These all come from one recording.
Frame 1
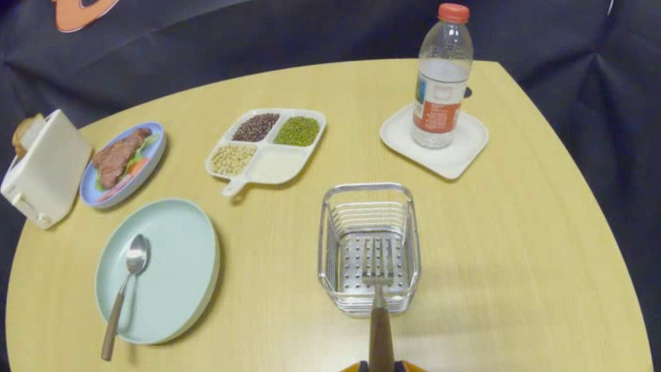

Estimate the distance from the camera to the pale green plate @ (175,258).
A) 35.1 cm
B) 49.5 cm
A) 35.1 cm
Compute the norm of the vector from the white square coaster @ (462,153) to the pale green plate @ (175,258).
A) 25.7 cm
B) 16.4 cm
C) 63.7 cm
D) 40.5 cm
D) 40.5 cm
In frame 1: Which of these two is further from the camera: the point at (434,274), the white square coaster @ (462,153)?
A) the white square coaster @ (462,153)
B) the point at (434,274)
A) the white square coaster @ (462,153)
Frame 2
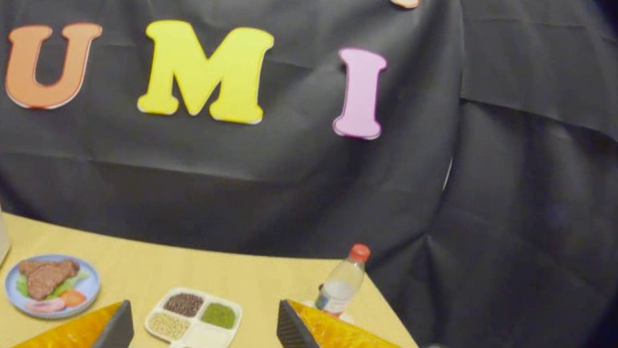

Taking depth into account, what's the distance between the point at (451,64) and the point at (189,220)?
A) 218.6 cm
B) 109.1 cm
B) 109.1 cm
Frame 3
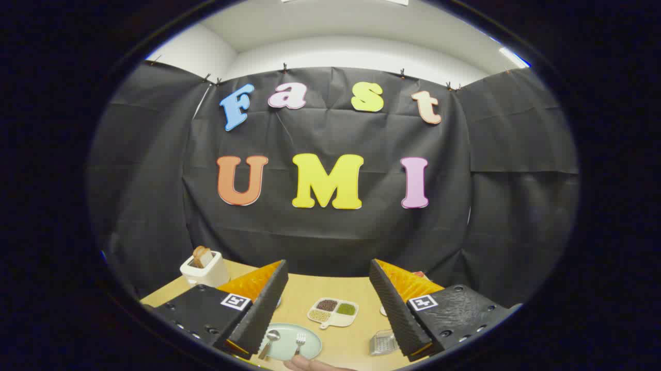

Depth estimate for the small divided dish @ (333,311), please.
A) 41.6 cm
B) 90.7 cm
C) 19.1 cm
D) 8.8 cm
A) 41.6 cm
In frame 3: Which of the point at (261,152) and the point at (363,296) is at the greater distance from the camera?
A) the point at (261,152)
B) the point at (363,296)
A) the point at (261,152)
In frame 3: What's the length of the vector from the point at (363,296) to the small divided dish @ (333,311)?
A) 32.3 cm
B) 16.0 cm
B) 16.0 cm
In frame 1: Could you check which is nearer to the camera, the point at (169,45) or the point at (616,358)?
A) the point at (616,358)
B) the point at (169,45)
A) the point at (616,358)
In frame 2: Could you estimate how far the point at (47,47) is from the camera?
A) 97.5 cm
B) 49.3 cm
B) 49.3 cm
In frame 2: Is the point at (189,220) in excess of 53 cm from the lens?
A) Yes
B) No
A) Yes
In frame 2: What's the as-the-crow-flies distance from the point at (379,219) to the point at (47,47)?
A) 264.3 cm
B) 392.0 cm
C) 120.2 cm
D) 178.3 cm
C) 120.2 cm
